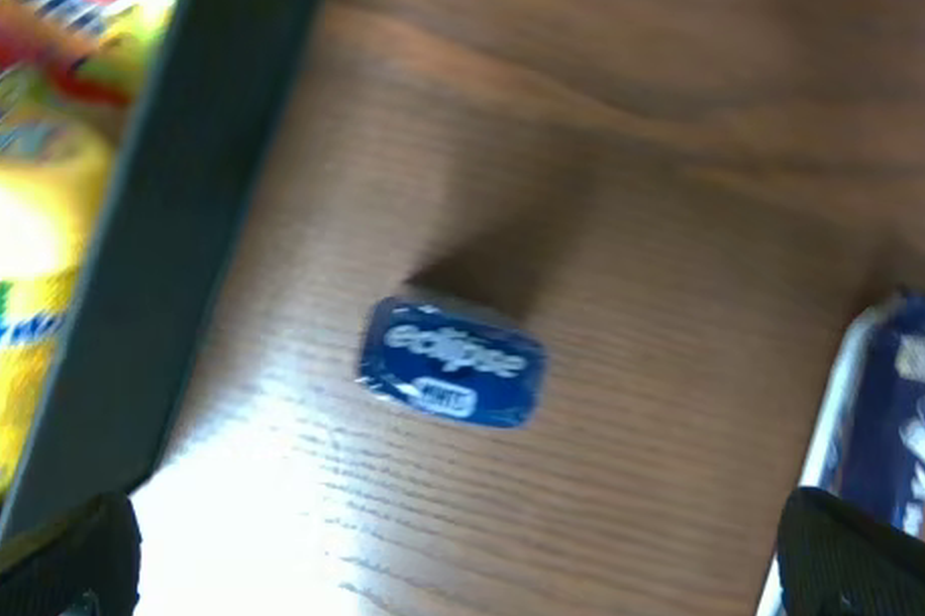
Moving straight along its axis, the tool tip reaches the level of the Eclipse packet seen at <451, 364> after 2.0 inches.
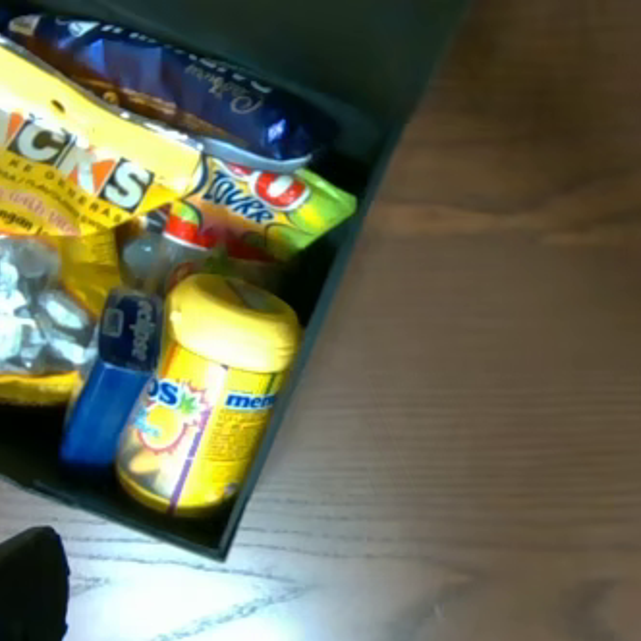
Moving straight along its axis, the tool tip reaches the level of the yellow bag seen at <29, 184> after 6.8 inches.
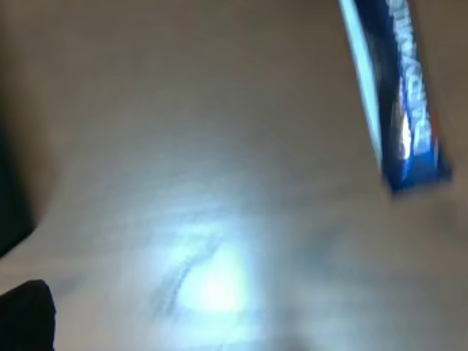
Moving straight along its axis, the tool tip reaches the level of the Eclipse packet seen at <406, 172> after 4.8 inches.
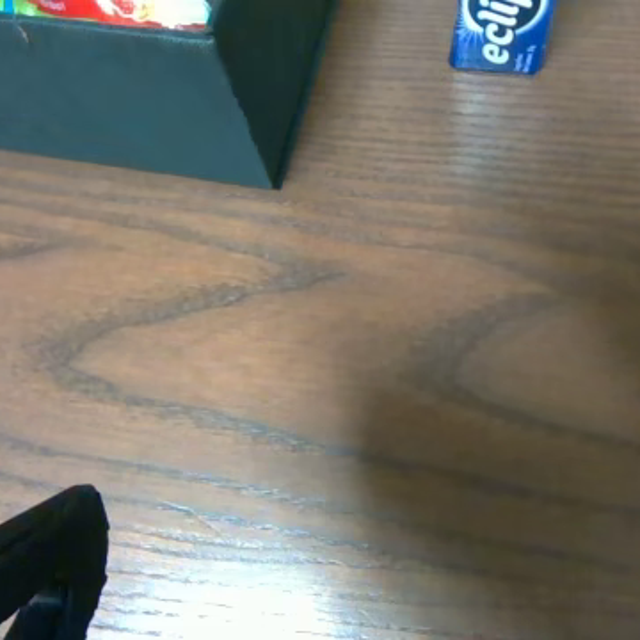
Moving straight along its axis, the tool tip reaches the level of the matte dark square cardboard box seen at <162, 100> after 5.1 inches.
